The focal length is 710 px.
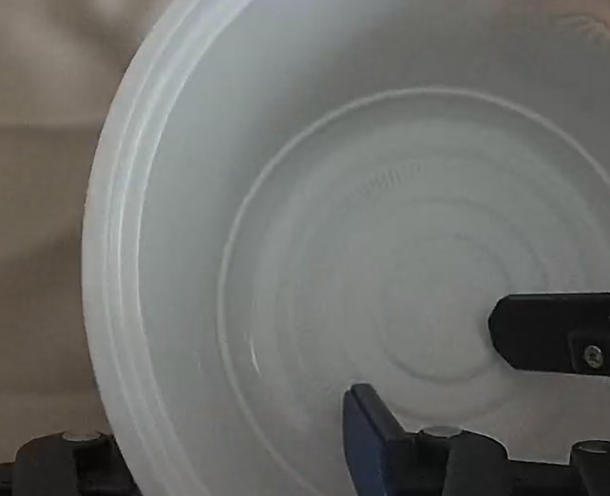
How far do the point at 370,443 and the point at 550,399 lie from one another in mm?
65

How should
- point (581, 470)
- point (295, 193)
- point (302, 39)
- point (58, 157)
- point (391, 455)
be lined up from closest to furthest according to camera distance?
point (581, 470) → point (391, 455) → point (302, 39) → point (295, 193) → point (58, 157)

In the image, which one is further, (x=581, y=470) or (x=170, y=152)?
(x=170, y=152)

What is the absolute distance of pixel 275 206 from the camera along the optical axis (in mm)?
155

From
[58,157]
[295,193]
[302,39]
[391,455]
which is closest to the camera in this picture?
[391,455]

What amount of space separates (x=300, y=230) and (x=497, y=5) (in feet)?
0.213

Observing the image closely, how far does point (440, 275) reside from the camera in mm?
166

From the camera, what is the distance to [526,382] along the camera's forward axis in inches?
6.55

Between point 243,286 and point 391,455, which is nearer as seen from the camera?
point 391,455

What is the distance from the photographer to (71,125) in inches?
11.29

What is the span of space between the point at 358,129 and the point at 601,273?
0.069 m

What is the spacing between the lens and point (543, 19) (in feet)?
0.449

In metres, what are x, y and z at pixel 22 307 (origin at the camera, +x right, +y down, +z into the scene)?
(-0.110, 0.024, 0.262)

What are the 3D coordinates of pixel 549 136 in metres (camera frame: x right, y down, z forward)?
(0.057, -0.026, 0.159)

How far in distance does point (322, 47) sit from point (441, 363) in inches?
3.05

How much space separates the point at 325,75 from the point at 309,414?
0.073m

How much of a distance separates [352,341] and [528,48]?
7.6 cm

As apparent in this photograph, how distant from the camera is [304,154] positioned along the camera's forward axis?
0.155 meters

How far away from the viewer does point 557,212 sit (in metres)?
0.164

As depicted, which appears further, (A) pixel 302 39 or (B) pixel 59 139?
(B) pixel 59 139

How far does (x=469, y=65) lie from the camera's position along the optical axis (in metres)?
0.149

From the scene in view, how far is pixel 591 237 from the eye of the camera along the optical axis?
6.41 inches

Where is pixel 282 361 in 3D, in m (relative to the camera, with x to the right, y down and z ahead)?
(-0.005, 0.025, 0.155)
